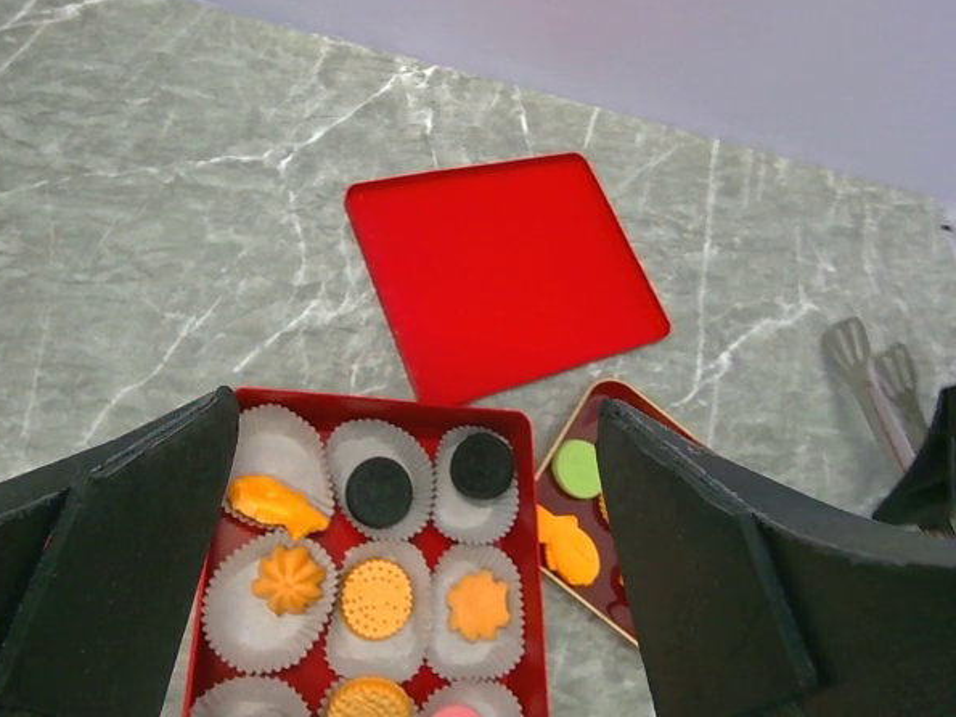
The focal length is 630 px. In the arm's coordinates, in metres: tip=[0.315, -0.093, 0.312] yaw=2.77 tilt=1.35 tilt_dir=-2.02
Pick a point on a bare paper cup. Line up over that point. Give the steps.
Bare paper cup: at (254, 640)
Going straight down, the gripper lands at: (290, 550)
Error right in the picture ≈ -0.014 m
Error up in the picture ≈ -0.052 m
Picture right, in the arm's axes = (cos(yaw), sin(yaw)) = (cos(2.77), sin(2.77)) = (-0.932, 0.363)
Picture up, in the arm's axes = (-sin(yaw), cos(yaw)) = (-0.363, -0.932)
Move = error right × picture right + error up × picture up = -0.014 × (-0.932, 0.363) + (-0.052) × (-0.363, -0.932) = (0.032, 0.043) m
Goal = tip + move = (0.315, -0.093) + (0.032, 0.043) = (0.347, -0.050) m
Distance to move = √(0.032² + 0.043²) = 0.054 m
Lined up before the move (within 0.02 m)? 0.054 ≥ 0.02, so no
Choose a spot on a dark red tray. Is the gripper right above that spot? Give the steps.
Dark red tray: at (325, 410)
Going straight down, the gripper lands at: (290, 550)
Error right in the picture ≈ 0.012 m
Error up in the picture ≈ 0.086 m
Picture right, in the arm's axes = (cos(yaw), sin(yaw)) = (cos(2.77), sin(2.77)) = (-0.932, 0.363)
Picture up, in the arm's axes = (-sin(yaw), cos(yaw)) = (-0.363, -0.932)
Move = error right × picture right + error up × picture up = 0.012 × (-0.932, 0.363) + 0.086 × (-0.363, -0.932) = (-0.042, -0.076) m
Goal = tip + move = (0.315, -0.093) + (-0.042, -0.076) = (0.273, -0.169) m
Distance to move = √((-0.042)² + (-0.076)²) = 0.087 m
Lined up (within 0.02 m)? 0.087 ≥ 0.02, so no
